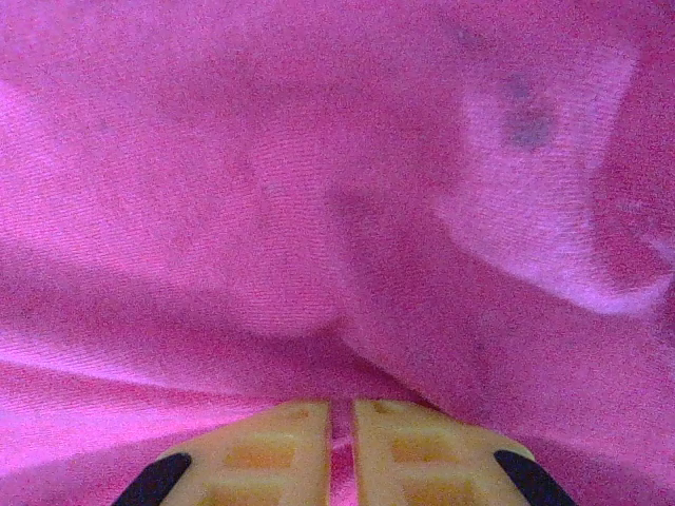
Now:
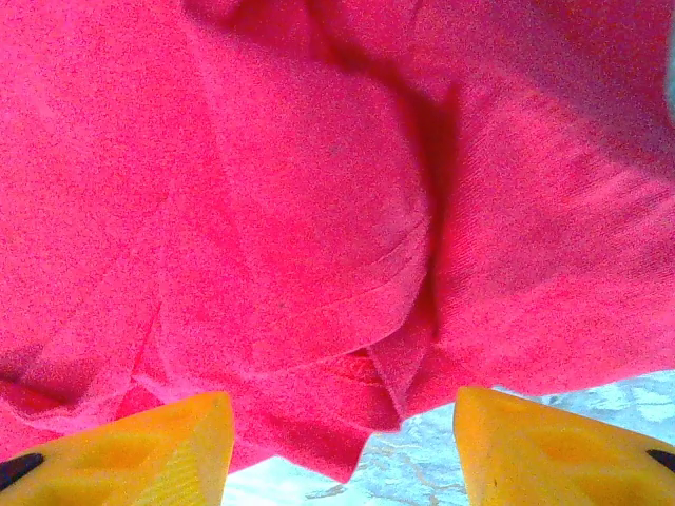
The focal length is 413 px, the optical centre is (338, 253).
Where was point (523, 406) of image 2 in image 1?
on the gripper
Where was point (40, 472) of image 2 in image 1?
on the gripper
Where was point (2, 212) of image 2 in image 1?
out of view
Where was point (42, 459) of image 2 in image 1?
on the gripper
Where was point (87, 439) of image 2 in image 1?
on the gripper
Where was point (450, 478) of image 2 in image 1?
out of view
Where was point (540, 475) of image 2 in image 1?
on the gripper
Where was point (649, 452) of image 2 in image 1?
on the gripper
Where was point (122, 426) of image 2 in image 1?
on the gripper
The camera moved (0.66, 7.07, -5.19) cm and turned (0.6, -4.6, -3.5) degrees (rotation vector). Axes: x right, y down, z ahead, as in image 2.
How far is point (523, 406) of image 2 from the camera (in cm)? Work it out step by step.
Same point in image 1: it moves with the camera, so can't triangulate
Estimated depth ≈ 7.9 cm
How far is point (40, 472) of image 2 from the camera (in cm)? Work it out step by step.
Same point in image 1: it moves with the camera, so can't triangulate
Estimated depth ≈ 6.0 cm
